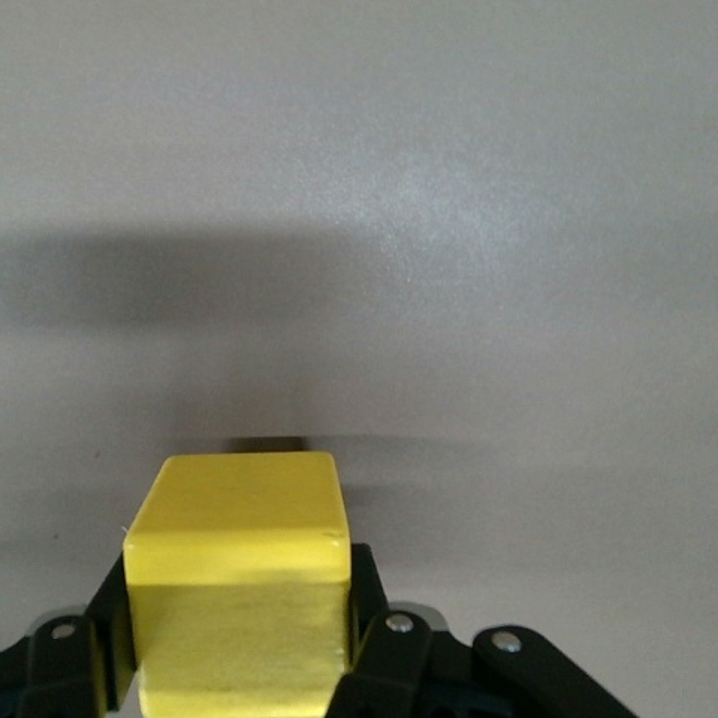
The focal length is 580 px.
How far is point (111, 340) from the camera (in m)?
0.181
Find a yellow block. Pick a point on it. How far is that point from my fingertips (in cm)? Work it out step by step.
Where the fingertips would meet: at (246, 572), depth ≈ 16.4 cm
Yellow block: at (237, 542), depth ≈ 13.1 cm
Forward = object depth - fingertip depth = 13.1 - 16.4 = -3.3 cm
Right of the fingertips ≈ 0.0 cm
Down from the fingertips ≈ -1.9 cm
Straight-line distance = sqrt(forward^2 + right^2 + down^2) = sqrt((-3.3)^2 + 0.0^2 + (-1.9)^2) = 3.8 cm
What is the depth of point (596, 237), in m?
0.172
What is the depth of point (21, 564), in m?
0.195
